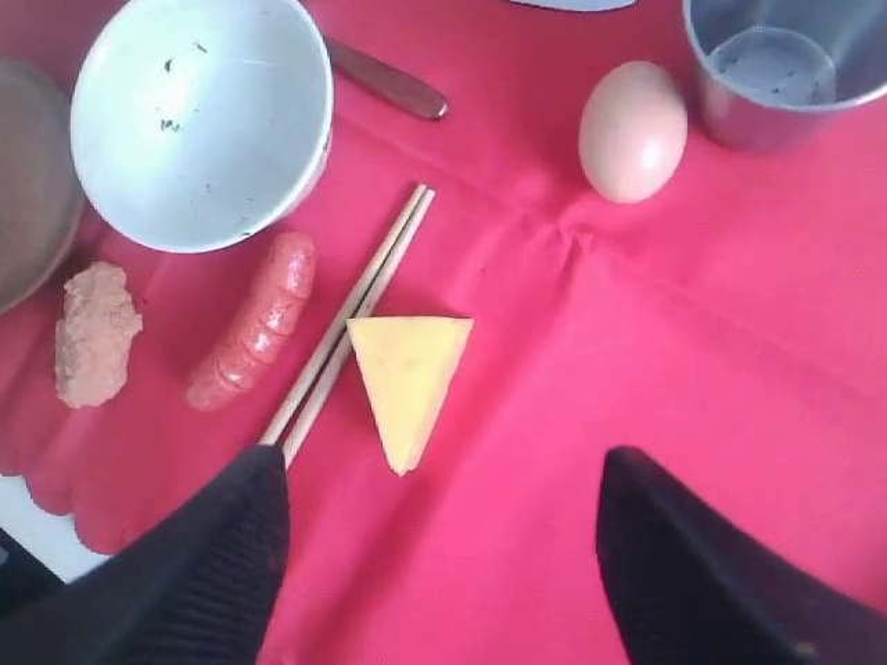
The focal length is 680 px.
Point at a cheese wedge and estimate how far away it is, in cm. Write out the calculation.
Location: (408, 353)
Edges: (410, 318), (414, 469)
Size in pixels = sqrt((414 - 410)**2 + (469 - 318)**2) = 151 px
True size ~ 6.7 cm
Depth = focal length * true size / size in pixels = 680 * 6.7 / 151 = 30.2 cm
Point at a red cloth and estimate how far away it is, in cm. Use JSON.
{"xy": [700, 324], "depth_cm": 28.9}
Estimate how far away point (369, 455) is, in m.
0.320
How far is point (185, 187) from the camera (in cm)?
34.8
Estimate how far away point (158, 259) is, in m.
0.357
